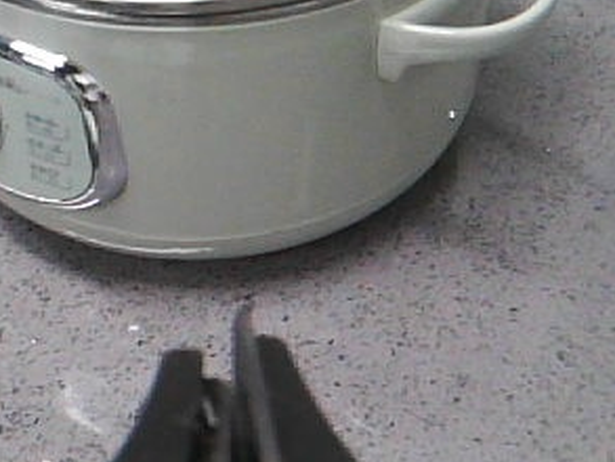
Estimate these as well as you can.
Looking through the camera, the surface at (68, 253) is about 0.425 meters away.
The surface at (305, 9) sits 0.321 meters from the camera.
Relative to the camera, the surface at (578, 15) sits at a depth of 0.546 meters.
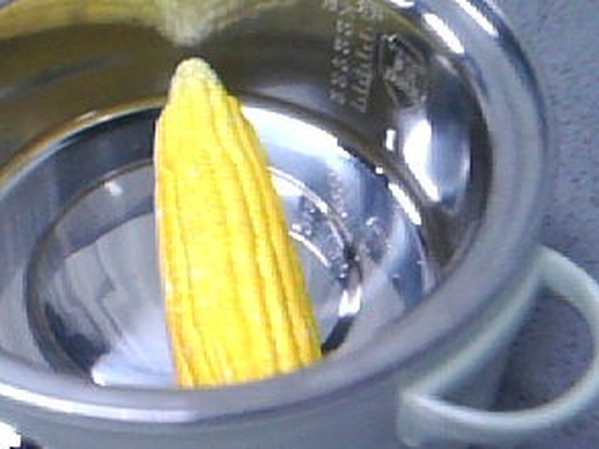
Looking through the camera, the surface at (383, 288) is about 0.387 meters away.
The surface at (356, 382) sits 0.266 meters from the camera.
Relative to the camera, the surface at (358, 233) sits at a depth of 0.406 meters.
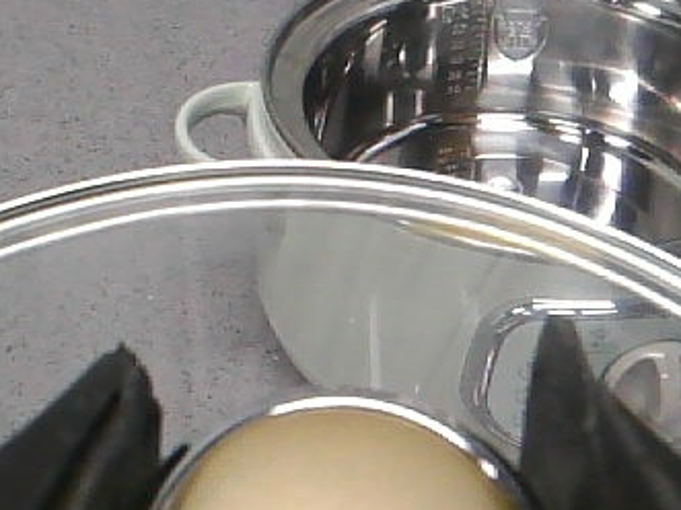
Looking through the camera, the surface at (581, 239) is about 0.230 meters away.
The surface at (210, 307) sits 0.499 meters from the camera.
Relative to the camera, the surface at (153, 307) sits at a depth of 0.499 meters.
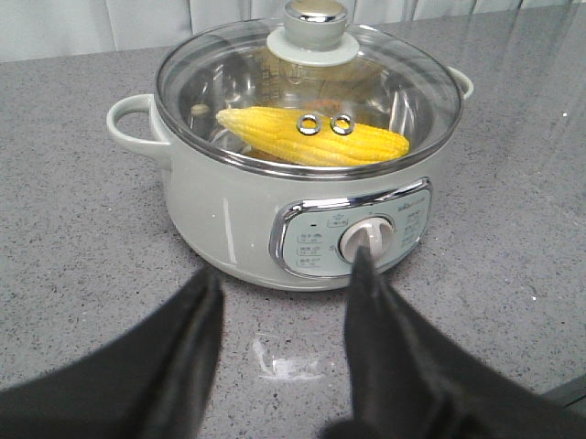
Looking through the camera, the surface at (289, 358) is about 0.327 meters away.
The surface at (154, 225) sits 0.417 meters from the camera.
Relative to the camera, the surface at (386, 345) sits at a depth of 0.096 meters.
